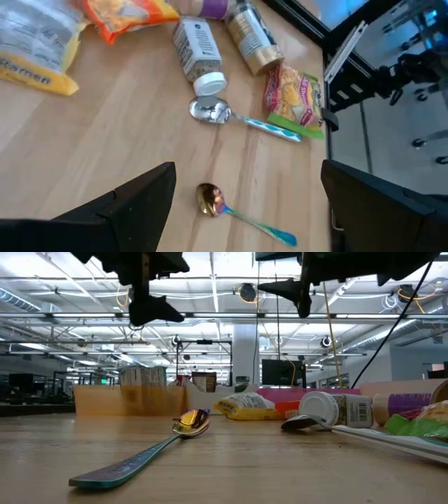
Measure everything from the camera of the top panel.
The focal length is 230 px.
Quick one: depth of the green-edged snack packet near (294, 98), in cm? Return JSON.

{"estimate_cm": 37.3}

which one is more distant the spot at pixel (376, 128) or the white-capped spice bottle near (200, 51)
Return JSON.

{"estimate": "spot at pixel (376, 128)"}

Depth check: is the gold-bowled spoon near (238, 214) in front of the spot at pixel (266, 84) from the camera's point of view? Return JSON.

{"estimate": true}

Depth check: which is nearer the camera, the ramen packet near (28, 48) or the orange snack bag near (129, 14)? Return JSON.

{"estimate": "ramen packet"}

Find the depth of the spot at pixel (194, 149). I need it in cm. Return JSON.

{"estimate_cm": 28.8}

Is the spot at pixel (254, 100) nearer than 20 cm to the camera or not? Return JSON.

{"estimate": false}

